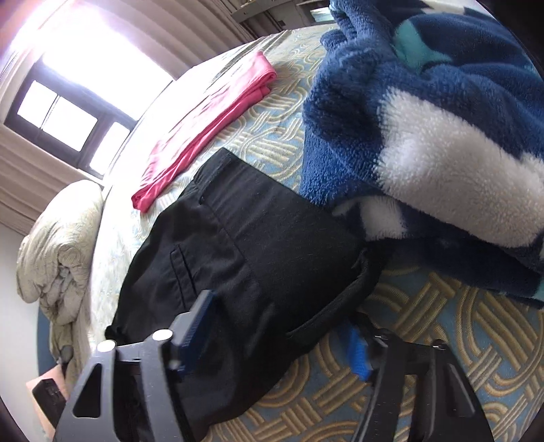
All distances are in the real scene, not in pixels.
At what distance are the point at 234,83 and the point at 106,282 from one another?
556 millimetres

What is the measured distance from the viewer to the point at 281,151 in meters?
0.20

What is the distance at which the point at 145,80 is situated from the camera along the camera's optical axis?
1.38 metres

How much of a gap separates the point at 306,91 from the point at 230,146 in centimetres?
12.0

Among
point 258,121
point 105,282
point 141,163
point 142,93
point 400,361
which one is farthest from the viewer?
point 142,93

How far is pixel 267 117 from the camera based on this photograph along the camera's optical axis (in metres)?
0.23

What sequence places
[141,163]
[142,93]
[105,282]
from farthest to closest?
[142,93] → [141,163] → [105,282]

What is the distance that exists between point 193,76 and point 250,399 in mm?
1072

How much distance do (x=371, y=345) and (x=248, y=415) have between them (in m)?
0.13

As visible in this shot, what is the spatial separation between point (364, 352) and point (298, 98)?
26.0 cm

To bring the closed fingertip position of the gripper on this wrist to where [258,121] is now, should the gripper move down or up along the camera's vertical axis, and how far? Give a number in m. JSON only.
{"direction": "up", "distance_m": 0.185}

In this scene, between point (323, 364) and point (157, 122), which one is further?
point (157, 122)

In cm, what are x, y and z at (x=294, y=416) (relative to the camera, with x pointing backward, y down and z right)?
(-10.7, 12.5, 1.5)

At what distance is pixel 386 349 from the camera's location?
63 millimetres

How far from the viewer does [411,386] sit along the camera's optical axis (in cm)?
7.7

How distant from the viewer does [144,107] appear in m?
1.58

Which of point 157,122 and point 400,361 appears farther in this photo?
point 157,122

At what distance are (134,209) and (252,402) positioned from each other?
1.481 feet

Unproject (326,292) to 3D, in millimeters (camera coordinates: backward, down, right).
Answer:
(-99, 27, 26)

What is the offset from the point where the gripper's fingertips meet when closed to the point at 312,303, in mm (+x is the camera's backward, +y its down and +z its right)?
(28, -3, 19)

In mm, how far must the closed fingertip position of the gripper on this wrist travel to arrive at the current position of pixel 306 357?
47

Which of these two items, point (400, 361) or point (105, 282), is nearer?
point (400, 361)

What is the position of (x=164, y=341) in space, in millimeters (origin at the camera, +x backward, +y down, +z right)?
(-68, 41, -43)

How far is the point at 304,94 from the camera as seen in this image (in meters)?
0.21

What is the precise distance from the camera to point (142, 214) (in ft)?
1.16

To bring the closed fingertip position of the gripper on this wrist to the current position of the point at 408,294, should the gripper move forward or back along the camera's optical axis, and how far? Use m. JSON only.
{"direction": "back", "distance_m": 0.029}

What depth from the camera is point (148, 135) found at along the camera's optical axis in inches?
25.53
